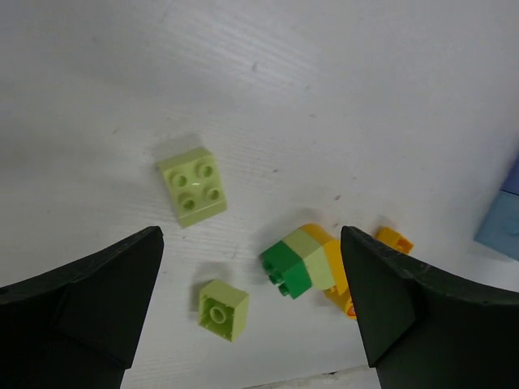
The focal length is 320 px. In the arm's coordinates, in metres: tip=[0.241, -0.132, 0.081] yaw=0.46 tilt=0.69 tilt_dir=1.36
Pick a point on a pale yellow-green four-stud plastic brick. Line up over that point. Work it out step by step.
Pale yellow-green four-stud plastic brick: at (192, 185)
Going straight down, the gripper lands at: (211, 197)
Error right in the picture ≈ -0.010 m
Error up in the picture ≈ 0.008 m
Picture right, in the arm's axes = (cos(yaw), sin(yaw)) = (cos(0.46), sin(0.46)) = (0.896, 0.444)
Picture up, in the arm's axes = (-sin(yaw), cos(yaw)) = (-0.444, 0.896)
Move = error right × picture right + error up × picture up = -0.010 × (0.896, 0.444) + 0.008 × (-0.444, 0.896) = (-0.013, 0.003) m
Goal = tip + move = (0.241, -0.132) + (-0.013, 0.003) = (0.228, -0.129) m
Distance to move = √((-0.013)² + 0.003²) = 0.013 m
Lined up already (within 0.02 m)? 0.013 < 0.02, so yes
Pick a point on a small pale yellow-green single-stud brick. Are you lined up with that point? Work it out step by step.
Small pale yellow-green single-stud brick: at (223, 309)
Going straight down, the gripper lands at: (211, 197)
Error right in the picture ≈ 0.003 m
Error up in the picture ≈ -0.086 m
Picture right, in the arm's axes = (cos(yaw), sin(yaw)) = (cos(0.46), sin(0.46)) = (0.896, 0.444)
Picture up, in the arm's axes = (-sin(yaw), cos(yaw)) = (-0.444, 0.896)
Move = error right × picture right + error up × picture up = 0.003 × (0.896, 0.444) + (-0.086) × (-0.444, 0.896) = (0.041, -0.076) m
Goal = tip + move = (0.241, -0.132) + (0.041, -0.076) = (0.282, -0.208) m
Distance to move = √(0.041² + (-0.076)²) = 0.086 m
Lined up (within 0.02 m)? 0.086 ≥ 0.02, so no
